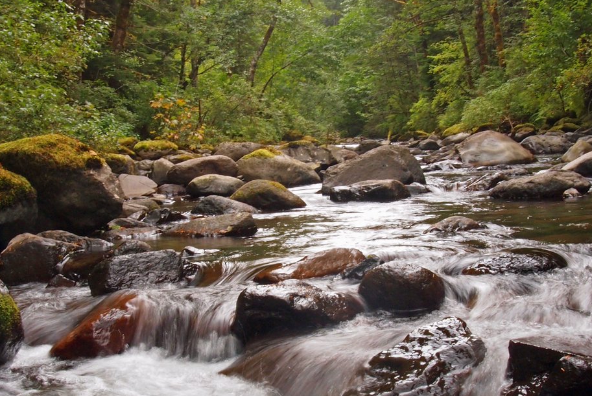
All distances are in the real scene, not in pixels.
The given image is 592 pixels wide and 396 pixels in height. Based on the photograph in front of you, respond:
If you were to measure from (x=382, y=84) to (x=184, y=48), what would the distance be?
575 inches

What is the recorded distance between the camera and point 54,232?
7083 mm

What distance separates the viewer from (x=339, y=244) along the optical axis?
22.0 ft

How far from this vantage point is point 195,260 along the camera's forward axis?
622 cm

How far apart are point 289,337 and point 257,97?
735 inches

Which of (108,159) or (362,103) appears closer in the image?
(108,159)

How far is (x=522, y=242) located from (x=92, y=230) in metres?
6.02

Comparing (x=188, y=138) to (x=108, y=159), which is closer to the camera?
(x=108, y=159)

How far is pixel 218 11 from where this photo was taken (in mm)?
21696

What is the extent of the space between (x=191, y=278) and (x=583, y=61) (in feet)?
51.1

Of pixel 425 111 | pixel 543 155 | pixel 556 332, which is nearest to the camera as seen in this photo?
pixel 556 332

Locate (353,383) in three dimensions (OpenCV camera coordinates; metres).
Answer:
(0.36, 1.16, 3.21)

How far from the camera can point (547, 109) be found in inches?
747

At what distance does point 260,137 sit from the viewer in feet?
69.2

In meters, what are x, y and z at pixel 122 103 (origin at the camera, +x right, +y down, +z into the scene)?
(-5.96, -3.25, 18.06)

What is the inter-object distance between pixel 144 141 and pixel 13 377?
13982mm

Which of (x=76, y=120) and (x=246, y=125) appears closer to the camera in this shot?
(x=76, y=120)

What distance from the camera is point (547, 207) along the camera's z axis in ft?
26.8

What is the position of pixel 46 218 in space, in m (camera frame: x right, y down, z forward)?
(-3.61, 0.29, 7.54)

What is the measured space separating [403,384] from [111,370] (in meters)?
2.28

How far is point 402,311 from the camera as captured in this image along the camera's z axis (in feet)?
14.3

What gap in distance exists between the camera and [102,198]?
7648 millimetres

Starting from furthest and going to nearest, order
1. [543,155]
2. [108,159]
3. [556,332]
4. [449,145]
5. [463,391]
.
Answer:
[449,145]
[543,155]
[108,159]
[556,332]
[463,391]
